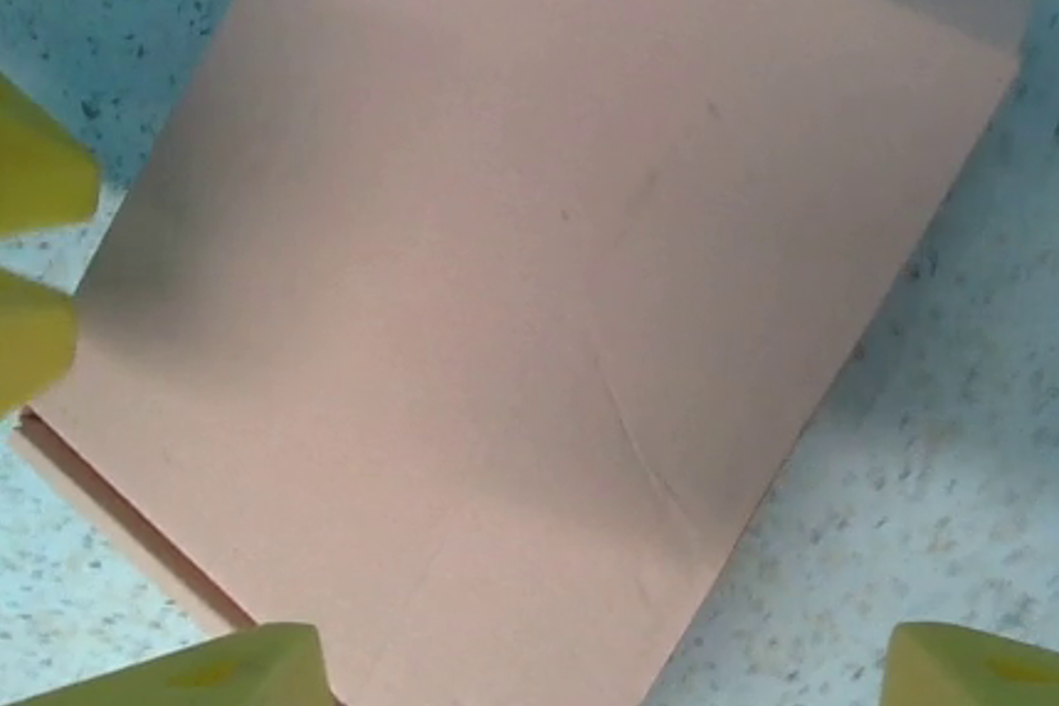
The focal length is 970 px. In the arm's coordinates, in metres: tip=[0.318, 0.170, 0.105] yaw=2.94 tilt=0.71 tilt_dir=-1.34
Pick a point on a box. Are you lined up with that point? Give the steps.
Box: pixel (539, 304)
Going straight down, the gripper lands at: (776, 578)
Gap right in the image ≈ -0.029 m
Gap up in the image ≈ 0.046 m
Image right, in the arm's axes = (cos(yaw), sin(yaw)) = (cos(2.94), sin(2.94)) = (-0.980, 0.200)
Image up, in the arm's axes = (-sin(yaw), cos(yaw)) = (-0.200, -0.980)
Move = gap right · image right + gap up · image up = -0.029 · (-0.980, 0.200) + 0.046 · (-0.200, -0.980) = (0.019, -0.051) m
Target = tip + move = (0.318, 0.170) + (0.019, -0.051) = (0.337, 0.119) m
Length of the move = √(0.019² + (-0.051)²) = 0.054 m
Lined up (within 0.02 m)? 0.054 ≥ 0.02, so no
